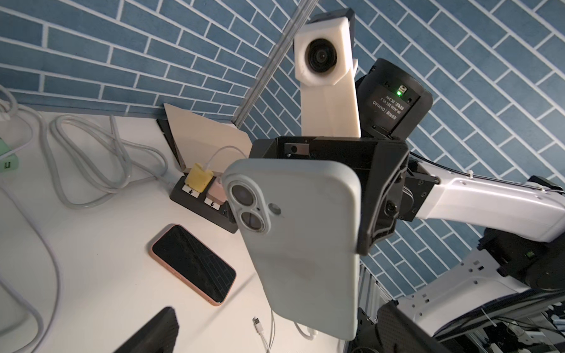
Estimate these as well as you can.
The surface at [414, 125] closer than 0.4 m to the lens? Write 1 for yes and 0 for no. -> 1
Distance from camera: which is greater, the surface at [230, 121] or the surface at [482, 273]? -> The surface at [230, 121] is more distant.
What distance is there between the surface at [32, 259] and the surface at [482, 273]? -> I'd say 0.626 m.
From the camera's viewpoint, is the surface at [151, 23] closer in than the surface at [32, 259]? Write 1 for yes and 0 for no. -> 0
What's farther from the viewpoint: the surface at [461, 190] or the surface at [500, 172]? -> The surface at [500, 172] lies farther out.
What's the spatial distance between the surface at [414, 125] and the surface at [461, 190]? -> Somewhere around 0.108 m.
